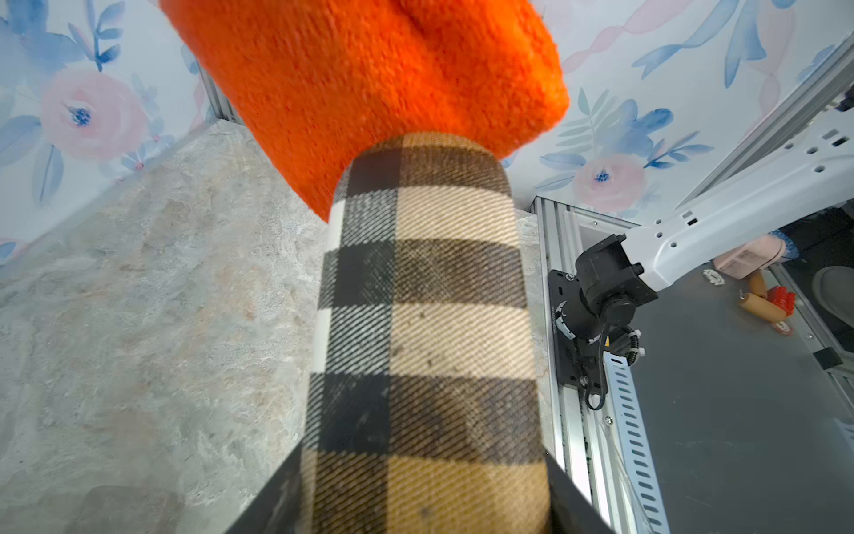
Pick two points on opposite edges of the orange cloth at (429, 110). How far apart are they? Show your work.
True size ≈ 10.8 cm
Opposite edges: (237, 110), (566, 110)
Size in pixels = 566 - 237 = 329 px
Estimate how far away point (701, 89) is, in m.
0.486
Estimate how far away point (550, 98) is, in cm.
8.6
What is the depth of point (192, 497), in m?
0.284
